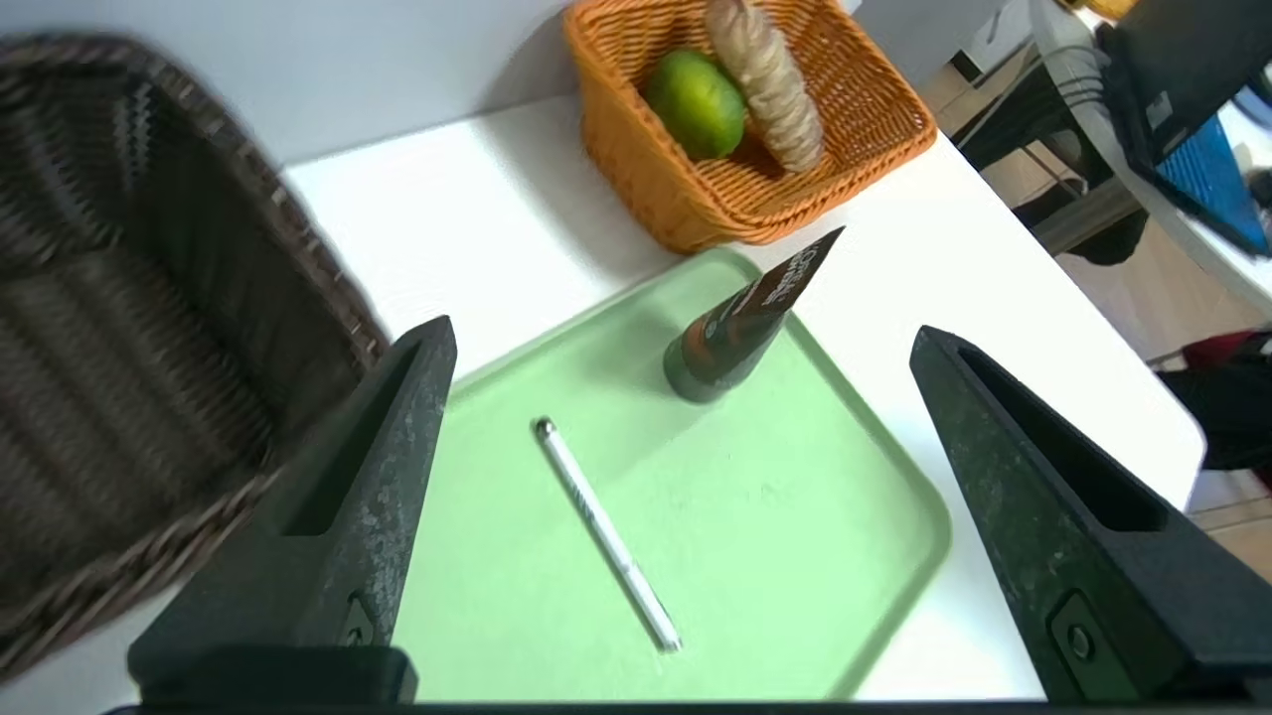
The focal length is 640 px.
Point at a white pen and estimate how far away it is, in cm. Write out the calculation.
Location: (562, 460)
Opposite edges: (538, 419), (675, 650)
Span in the image = sqrt((675 - 538)^2 + (650 - 419)^2) = 269 px
Physical span ≈ 14.1 cm
Distance from the camera = focal length * physical span / span in the image = 640 * 14.1 / 269 = 33.5 cm
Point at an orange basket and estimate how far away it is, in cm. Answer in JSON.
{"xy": [713, 202], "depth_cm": 37.5}
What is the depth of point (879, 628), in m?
0.391
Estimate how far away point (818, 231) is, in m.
0.544
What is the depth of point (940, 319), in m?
0.557
